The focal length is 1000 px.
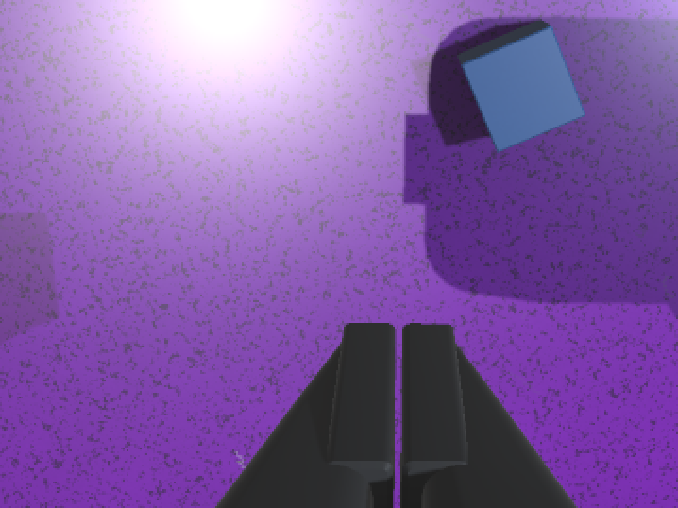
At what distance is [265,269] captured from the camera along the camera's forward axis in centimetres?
24.7

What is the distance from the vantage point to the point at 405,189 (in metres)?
0.239

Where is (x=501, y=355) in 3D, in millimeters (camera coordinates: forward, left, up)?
(250, -41, -26)

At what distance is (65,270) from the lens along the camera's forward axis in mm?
251

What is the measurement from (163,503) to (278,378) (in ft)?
0.155

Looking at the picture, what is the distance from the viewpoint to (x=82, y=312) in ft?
0.834

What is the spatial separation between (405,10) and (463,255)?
2.36 inches

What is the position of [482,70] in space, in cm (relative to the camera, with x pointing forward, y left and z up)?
(20.9, -3.0, 3.9)

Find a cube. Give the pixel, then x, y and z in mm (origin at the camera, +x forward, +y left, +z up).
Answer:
(522, 84), at (209, -39, 36)

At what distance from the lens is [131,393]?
0.260 meters

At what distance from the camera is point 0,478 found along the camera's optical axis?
0.883 ft

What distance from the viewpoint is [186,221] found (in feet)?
0.805

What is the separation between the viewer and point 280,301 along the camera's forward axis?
250mm
